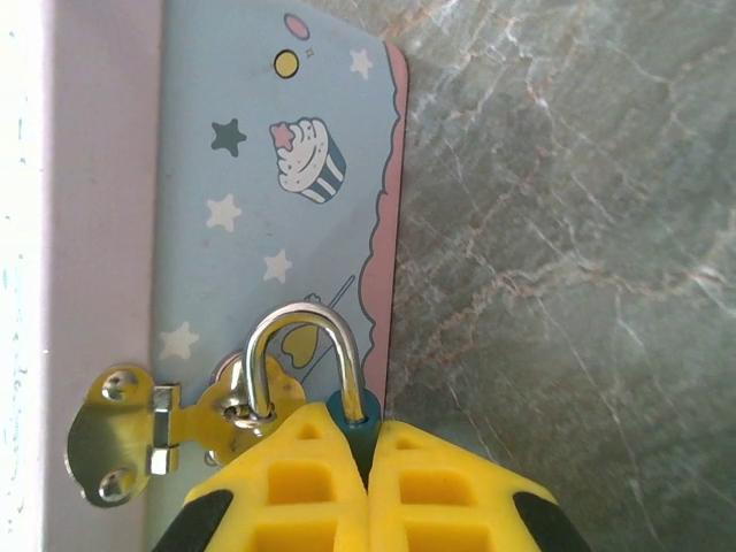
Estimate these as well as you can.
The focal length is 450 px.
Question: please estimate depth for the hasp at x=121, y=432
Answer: The hasp at x=121, y=432 has a depth from the camera of 7cm.

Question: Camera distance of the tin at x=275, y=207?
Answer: The distance between the lens and the tin at x=275, y=207 is 9cm.

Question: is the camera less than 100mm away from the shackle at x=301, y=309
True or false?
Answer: true

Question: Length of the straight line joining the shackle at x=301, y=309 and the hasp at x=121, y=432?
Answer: Taking depth into account, the shackle at x=301, y=309 and the hasp at x=121, y=432 are 4cm apart.

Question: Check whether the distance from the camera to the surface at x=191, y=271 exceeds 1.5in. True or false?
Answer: true

